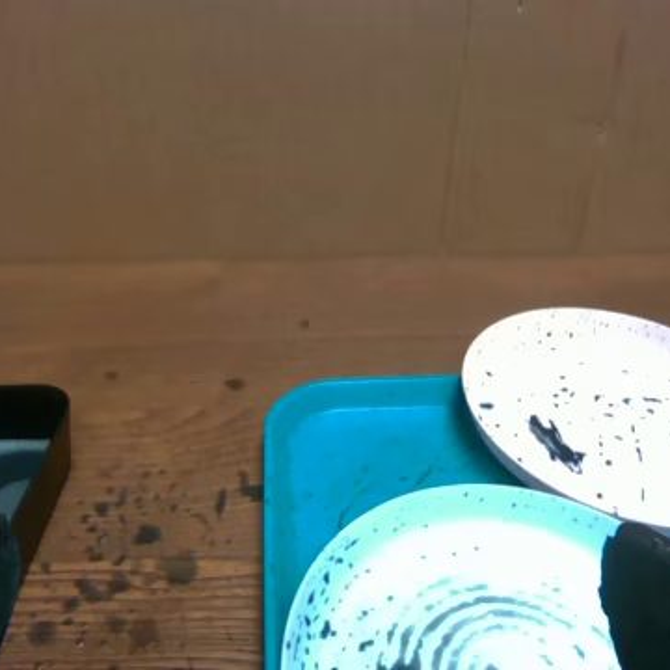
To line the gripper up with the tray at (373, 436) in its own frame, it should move 38 mm right and 145 mm down.
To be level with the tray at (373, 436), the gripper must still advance 234 mm.
